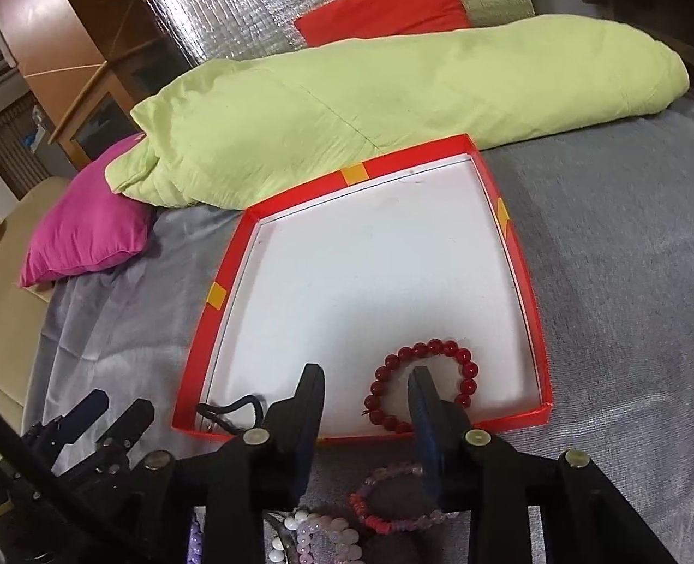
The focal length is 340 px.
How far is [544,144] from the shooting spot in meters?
0.285

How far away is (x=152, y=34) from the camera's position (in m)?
0.714

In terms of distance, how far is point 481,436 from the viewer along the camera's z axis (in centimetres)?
7.5

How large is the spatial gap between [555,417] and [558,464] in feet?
0.331

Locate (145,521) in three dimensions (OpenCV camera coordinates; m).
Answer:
(-0.044, 0.051, 0.048)

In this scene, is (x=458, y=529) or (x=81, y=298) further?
(x=81, y=298)

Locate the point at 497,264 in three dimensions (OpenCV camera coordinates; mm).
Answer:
(105, -12, 217)

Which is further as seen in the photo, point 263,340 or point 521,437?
point 263,340

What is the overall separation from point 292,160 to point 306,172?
0.023 meters

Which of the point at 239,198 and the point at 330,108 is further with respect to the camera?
the point at 239,198

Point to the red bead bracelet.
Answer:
(468, 370)

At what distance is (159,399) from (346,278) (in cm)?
23.5

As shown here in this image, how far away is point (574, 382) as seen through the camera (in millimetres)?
149

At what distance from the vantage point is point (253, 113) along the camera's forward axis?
14.30 inches

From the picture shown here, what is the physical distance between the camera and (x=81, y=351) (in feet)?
1.642

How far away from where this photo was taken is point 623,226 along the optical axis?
19.0cm

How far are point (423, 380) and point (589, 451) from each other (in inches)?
4.45

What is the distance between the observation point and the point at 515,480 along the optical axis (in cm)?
5.8
